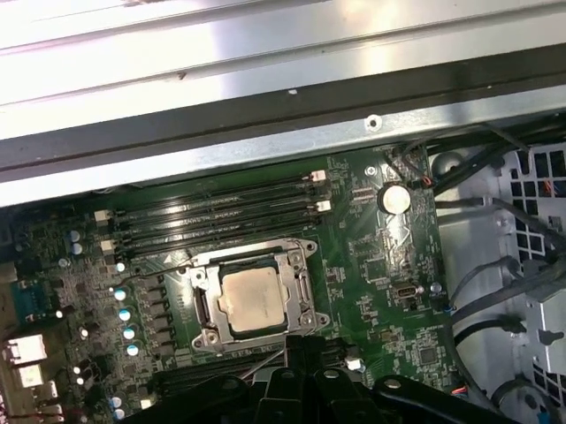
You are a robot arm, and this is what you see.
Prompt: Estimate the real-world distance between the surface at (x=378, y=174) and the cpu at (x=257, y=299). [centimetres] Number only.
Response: 13

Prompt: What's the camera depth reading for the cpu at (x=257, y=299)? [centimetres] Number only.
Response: 25

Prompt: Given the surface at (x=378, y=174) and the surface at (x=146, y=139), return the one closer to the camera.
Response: surface at (x=146, y=139)

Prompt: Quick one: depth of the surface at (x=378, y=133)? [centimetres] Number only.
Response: 10

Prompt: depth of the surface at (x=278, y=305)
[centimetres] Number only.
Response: 25

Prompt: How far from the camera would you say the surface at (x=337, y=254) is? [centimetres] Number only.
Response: 26

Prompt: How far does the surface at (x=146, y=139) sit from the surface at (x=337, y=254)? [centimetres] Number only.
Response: 19

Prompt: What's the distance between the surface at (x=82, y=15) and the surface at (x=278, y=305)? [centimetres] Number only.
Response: 26

